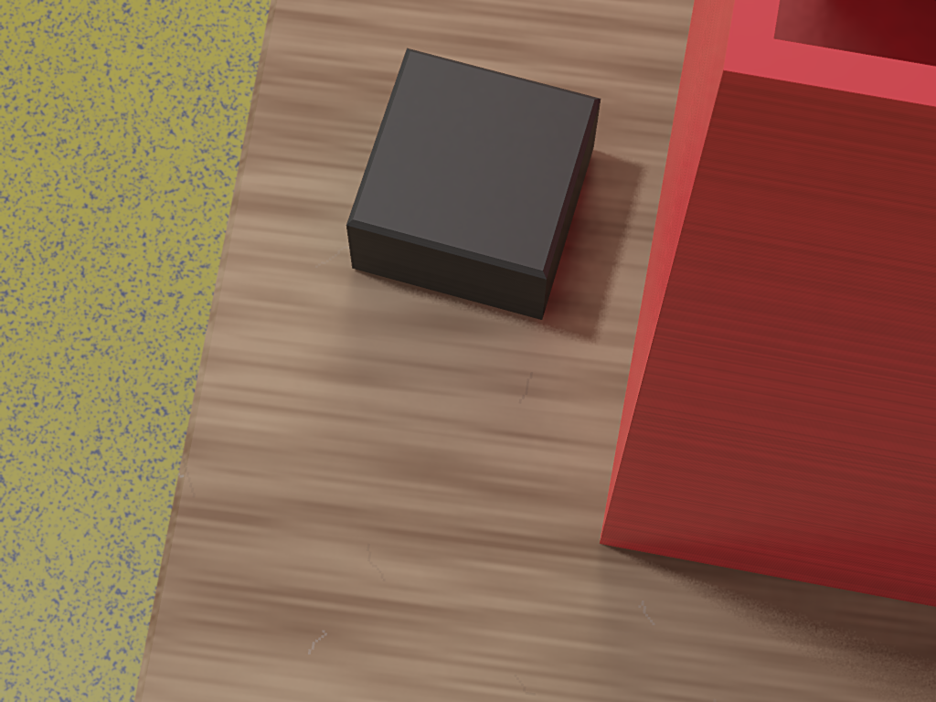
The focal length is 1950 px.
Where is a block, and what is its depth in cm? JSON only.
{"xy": [473, 183], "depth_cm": 43.6}
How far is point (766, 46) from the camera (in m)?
0.230
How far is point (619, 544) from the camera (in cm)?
43.3
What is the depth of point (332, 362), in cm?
45.0
